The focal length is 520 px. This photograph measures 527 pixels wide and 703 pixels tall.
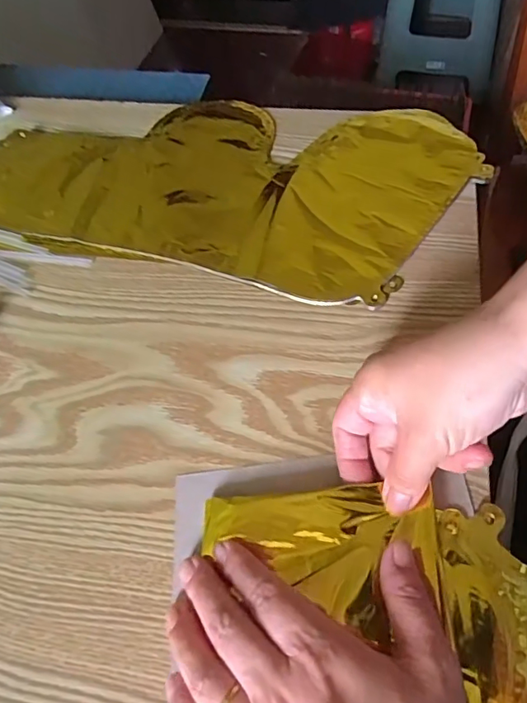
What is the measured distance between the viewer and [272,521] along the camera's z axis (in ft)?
0.928

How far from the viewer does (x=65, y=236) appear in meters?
0.428

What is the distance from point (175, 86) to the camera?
563mm

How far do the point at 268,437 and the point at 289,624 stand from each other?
0.370ft

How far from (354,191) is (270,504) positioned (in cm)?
25.7

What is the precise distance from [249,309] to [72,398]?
12.8 cm

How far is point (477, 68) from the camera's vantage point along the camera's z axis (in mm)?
1619

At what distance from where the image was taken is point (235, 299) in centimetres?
37.5

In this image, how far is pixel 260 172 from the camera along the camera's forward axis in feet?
1.414

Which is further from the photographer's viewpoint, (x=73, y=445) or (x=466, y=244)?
(x=466, y=244)

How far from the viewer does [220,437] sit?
32.3cm

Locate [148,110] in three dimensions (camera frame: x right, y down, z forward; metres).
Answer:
(-0.107, -0.232, 0.508)

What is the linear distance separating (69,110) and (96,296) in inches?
9.58

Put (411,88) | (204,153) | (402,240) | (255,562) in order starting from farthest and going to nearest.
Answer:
(411,88) > (204,153) > (402,240) > (255,562)

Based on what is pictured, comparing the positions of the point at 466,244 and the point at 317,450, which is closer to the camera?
the point at 317,450

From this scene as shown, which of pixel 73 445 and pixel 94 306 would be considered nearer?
pixel 73 445

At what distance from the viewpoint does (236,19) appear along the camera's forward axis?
2.189 m

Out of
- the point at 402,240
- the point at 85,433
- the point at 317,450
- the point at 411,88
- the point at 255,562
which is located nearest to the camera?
the point at 255,562

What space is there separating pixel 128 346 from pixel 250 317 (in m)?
0.086

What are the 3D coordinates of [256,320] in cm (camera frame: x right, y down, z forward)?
(-0.3, -2.3, 36.3)

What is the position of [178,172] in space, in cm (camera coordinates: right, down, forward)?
(-6.9, -15.1, 44.1)

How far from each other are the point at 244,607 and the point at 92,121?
459 millimetres

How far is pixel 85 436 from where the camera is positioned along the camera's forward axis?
13.34 inches
